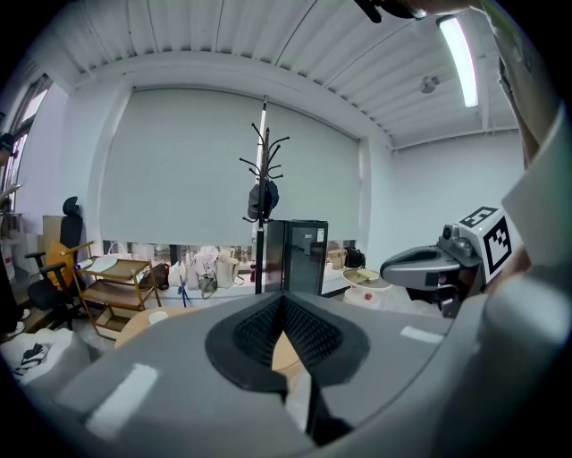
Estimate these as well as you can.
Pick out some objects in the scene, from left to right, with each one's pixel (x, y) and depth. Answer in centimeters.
1. white tote bag: [177, 272], 101.4 cm
2. white tote bag: [190, 263], 105.0 cm
3. white tote bag: [227, 267], 118.6 cm
4. black coat rack: [269, 150], 91.4 cm
5. dark baseball cap: [271, 193], 91.9 cm
6. white roller blind: [319, 162], 173.6 cm
7. black bag: [355, 258], 189.7 cm

